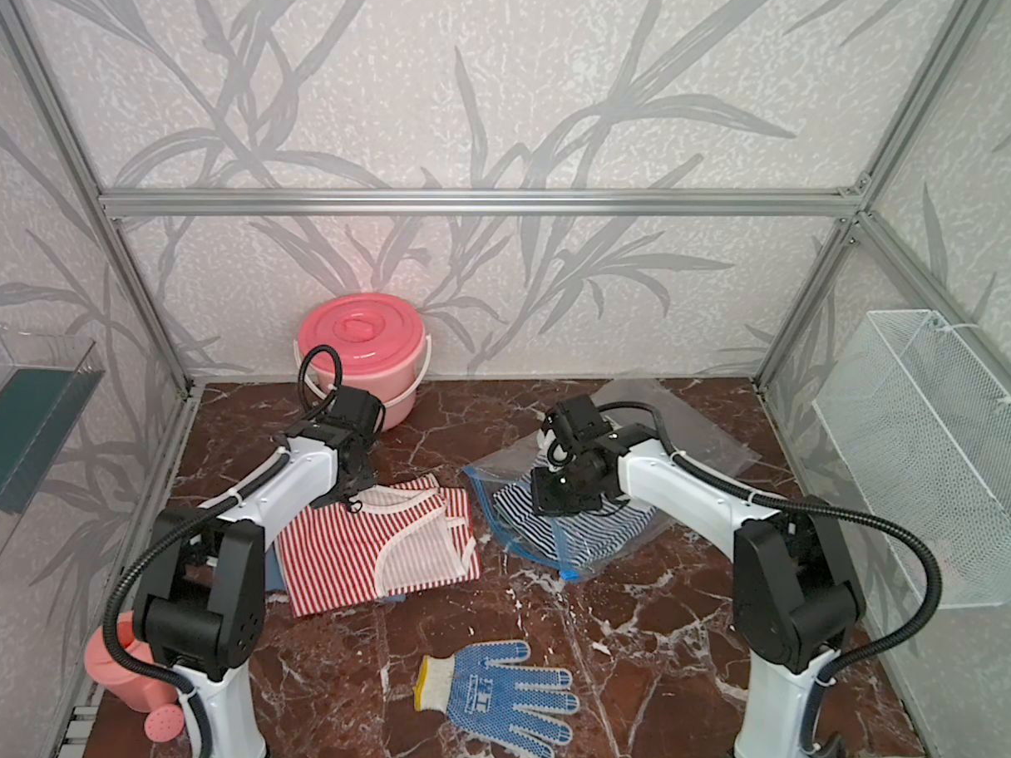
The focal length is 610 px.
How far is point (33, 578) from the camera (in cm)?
84.6
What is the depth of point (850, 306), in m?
1.028
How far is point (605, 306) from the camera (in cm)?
114.7
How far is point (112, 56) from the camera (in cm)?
81.6
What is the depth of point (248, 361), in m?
1.242
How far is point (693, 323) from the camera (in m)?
1.183
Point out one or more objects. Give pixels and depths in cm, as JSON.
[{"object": "blue dotted work glove", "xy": [484, 690], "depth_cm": 84.6}, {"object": "white wire mesh basket", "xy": [998, 511], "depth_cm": 61.5}]
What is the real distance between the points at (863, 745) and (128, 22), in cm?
134.3
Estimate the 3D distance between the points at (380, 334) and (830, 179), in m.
0.752
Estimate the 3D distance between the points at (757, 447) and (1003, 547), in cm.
52.0
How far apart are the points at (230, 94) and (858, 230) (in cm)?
97.3
